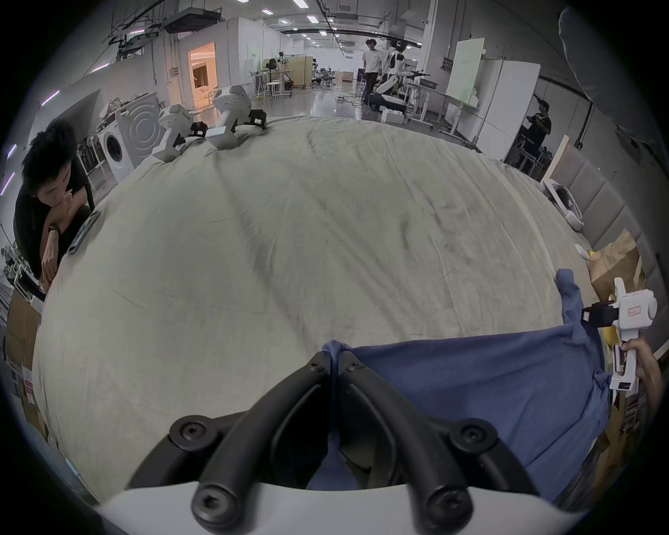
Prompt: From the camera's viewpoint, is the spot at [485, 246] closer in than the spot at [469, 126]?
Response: Yes

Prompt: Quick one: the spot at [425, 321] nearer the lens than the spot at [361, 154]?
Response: Yes

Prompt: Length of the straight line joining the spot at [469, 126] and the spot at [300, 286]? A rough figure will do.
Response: 4182 mm

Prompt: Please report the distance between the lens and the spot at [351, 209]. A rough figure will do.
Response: 288 mm

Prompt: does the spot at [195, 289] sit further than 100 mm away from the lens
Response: Yes

